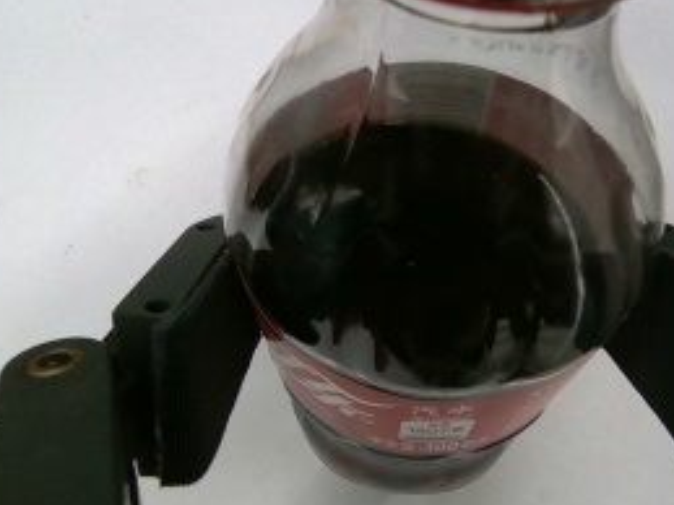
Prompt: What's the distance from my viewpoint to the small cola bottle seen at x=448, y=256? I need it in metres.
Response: Approximately 0.07 metres.

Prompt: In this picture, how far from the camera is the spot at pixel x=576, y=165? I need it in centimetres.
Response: Close to 7 centimetres.

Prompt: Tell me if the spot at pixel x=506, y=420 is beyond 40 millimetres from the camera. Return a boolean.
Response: true

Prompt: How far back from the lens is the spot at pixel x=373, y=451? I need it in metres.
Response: I'd say 0.10 metres.

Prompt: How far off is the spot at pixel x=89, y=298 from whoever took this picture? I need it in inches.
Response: About 9 inches from the camera.

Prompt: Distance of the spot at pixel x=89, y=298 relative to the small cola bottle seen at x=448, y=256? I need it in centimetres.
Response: Looks like 19 centimetres.

